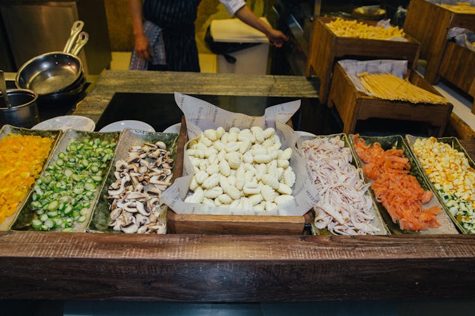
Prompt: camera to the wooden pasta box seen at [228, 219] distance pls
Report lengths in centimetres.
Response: Close to 88 cm.

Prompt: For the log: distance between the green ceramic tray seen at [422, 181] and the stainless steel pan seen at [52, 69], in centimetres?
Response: My estimate is 116 cm.

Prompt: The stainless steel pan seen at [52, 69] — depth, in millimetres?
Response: Approximately 1535 mm.

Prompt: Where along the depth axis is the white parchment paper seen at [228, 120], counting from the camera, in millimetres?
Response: About 1177 mm.

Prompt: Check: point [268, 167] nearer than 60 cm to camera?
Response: nope

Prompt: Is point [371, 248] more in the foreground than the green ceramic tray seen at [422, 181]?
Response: yep

